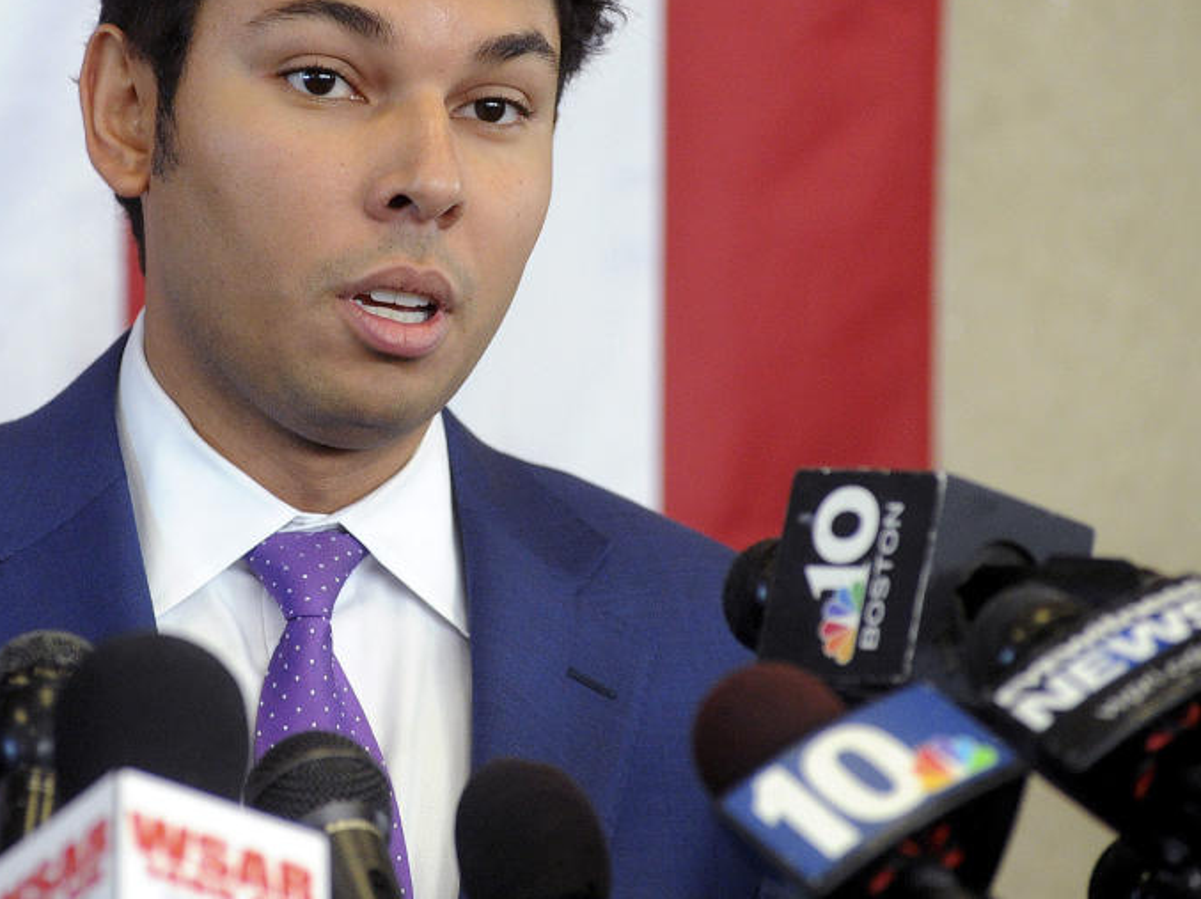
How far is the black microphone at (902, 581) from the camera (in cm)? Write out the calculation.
Edge pixels: (739, 556), (1087, 556)
Real size across the line of sight ≈ 9.8 cm
Size in the image = 1087 - 739 = 348 px
Focal length ≈ 7090 px
Distance = focal length · real size / size in the image = 7090 · 9.8 / 348 = 199.7 cm
